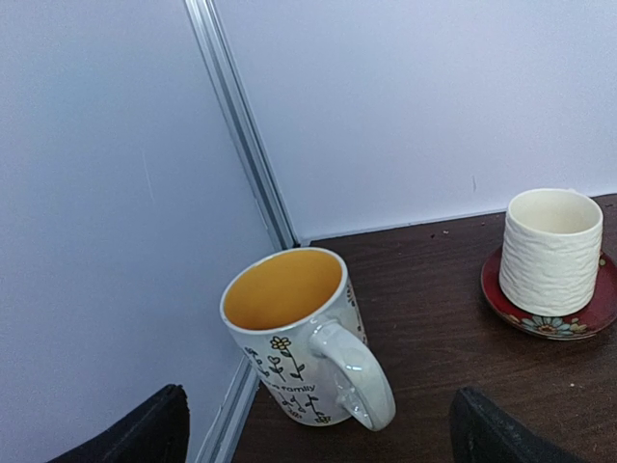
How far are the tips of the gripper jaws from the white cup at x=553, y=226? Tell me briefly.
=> I estimate 29.3 centimetres.
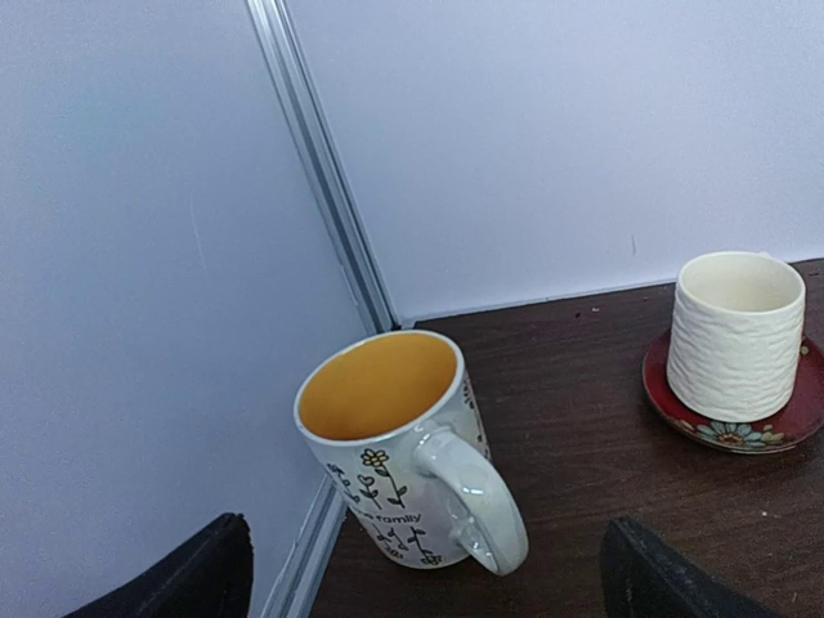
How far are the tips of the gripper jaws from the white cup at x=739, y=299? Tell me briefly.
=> I estimate 29.2 centimetres.
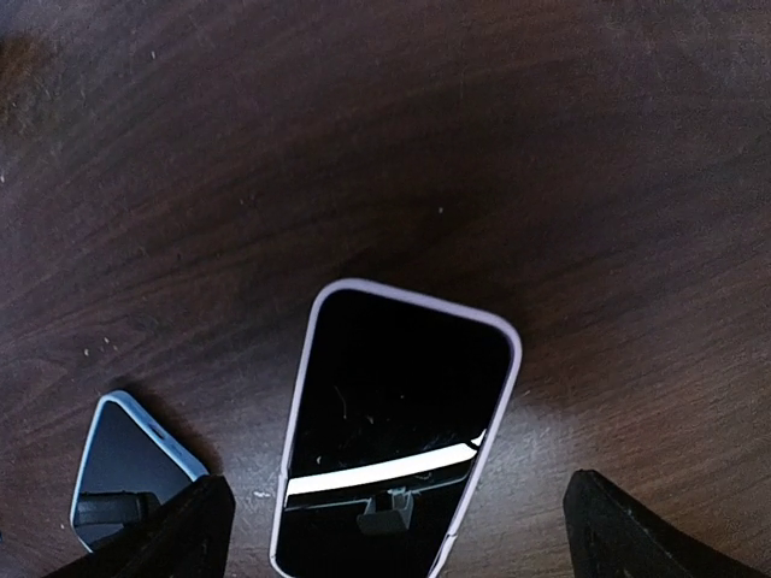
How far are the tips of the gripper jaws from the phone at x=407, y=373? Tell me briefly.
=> I estimate 5.6 centimetres.
